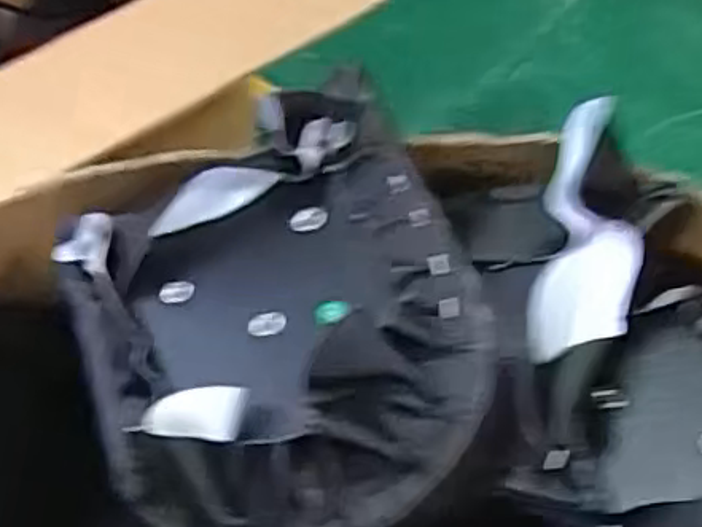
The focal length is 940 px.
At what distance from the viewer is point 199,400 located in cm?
35.9

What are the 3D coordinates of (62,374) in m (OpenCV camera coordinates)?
(-0.146, 0.057, 0.463)

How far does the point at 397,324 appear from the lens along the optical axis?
368mm

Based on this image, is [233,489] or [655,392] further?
[655,392]

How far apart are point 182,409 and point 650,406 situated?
22.8 cm

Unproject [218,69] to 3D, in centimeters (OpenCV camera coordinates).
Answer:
(-9.6, -13.9, 68.0)

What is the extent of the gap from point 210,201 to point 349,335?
4.59 inches

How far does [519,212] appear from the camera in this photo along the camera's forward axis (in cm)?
47.0

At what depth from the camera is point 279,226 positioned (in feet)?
1.422

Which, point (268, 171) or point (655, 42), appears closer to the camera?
point (268, 171)

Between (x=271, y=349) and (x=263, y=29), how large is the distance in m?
0.329

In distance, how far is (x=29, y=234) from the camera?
492mm

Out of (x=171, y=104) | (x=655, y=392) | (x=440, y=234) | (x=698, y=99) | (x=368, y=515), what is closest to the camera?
(x=368, y=515)

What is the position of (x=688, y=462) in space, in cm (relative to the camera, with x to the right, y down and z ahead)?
(15.1, 9.0, 42.8)

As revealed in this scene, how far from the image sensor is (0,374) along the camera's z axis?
463 millimetres

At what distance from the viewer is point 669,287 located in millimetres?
480

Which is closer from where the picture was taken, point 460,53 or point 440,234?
point 440,234

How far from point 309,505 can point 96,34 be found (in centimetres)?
48.4

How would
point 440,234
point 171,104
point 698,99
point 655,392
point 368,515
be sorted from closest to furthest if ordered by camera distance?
point 368,515, point 440,234, point 655,392, point 171,104, point 698,99

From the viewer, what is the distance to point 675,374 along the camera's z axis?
45.9cm

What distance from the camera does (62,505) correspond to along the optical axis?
491mm

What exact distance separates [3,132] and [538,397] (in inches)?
20.33

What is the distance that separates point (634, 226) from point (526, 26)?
3.165ft
